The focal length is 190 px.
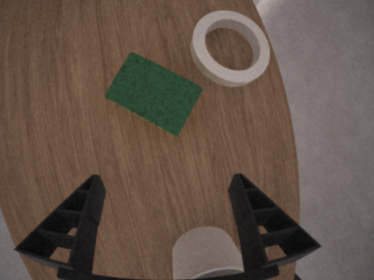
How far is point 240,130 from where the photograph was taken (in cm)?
24.7

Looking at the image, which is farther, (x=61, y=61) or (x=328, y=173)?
(x=328, y=173)

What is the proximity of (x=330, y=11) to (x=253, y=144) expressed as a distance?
48.6 centimetres

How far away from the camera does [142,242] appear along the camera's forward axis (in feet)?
0.782

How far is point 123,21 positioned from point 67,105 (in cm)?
14.4

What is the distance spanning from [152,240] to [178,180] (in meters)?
0.096

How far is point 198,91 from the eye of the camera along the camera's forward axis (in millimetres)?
202

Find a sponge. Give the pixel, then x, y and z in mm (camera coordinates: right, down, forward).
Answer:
(154, 93), at (-35, -50, 197)

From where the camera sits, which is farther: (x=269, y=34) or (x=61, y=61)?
(x=269, y=34)

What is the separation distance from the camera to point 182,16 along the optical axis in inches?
9.20

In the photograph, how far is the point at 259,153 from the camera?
0.250 m

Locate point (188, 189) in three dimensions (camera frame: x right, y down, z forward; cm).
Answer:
(0.2, 6.3, 24.2)

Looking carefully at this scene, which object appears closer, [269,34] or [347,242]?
[347,242]

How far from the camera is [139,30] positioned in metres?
0.229

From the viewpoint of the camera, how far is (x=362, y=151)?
37.6 centimetres

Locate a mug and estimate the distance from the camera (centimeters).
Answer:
(206, 254), 17.9 centimeters

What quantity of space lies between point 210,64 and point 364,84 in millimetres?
445

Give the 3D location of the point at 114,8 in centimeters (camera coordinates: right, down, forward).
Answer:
(-10.4, -19.6, 22.3)

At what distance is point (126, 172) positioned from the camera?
23.3cm
